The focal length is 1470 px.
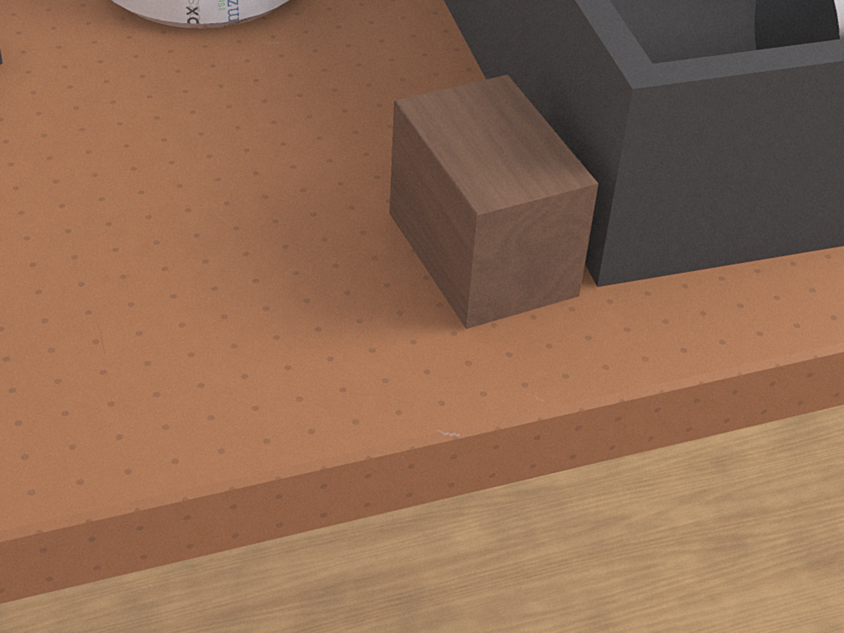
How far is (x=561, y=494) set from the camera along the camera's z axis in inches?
62.79

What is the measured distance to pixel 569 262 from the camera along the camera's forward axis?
441 millimetres

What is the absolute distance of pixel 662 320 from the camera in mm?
449

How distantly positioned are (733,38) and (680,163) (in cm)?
14.6

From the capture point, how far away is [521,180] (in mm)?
422

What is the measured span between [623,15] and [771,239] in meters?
0.139

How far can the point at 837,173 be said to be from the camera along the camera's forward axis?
453 mm

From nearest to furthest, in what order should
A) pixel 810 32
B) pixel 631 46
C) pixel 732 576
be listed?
pixel 631 46
pixel 810 32
pixel 732 576

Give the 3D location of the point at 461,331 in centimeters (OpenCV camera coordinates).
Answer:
(1.2, 0.5, 44.1)

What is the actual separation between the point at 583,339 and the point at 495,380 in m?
0.033

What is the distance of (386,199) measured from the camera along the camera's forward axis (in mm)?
484

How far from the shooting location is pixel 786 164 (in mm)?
444

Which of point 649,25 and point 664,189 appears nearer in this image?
point 664,189

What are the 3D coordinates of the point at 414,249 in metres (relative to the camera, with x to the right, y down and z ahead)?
(-0.002, -0.021, 0.465)

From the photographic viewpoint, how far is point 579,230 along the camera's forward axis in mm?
434

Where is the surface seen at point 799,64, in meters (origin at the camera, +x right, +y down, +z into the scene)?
(0.107, -0.072, 0.418)

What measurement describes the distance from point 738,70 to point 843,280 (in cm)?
8.9

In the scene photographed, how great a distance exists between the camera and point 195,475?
39.7 cm

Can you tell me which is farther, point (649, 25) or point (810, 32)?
point (649, 25)

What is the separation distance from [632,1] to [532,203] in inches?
7.36

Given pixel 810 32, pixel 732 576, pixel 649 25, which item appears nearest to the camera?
pixel 810 32

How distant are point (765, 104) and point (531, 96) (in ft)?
0.300

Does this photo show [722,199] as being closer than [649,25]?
Yes
